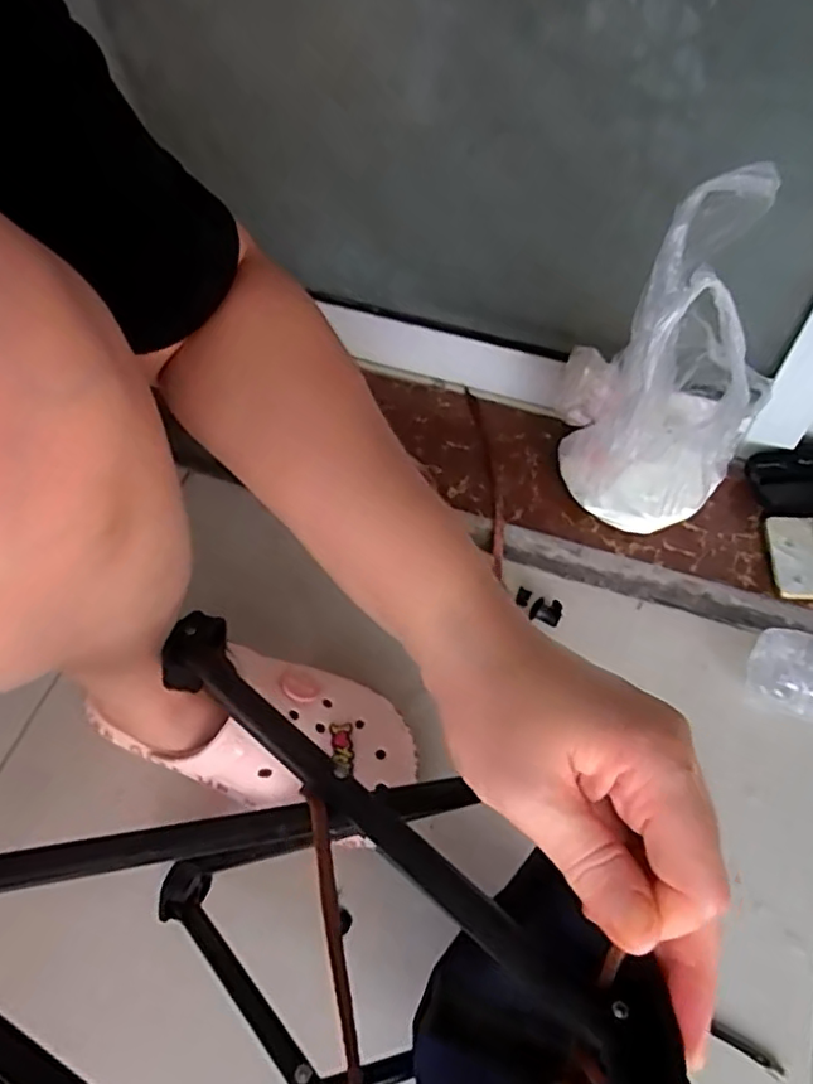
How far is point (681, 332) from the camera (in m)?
0.458
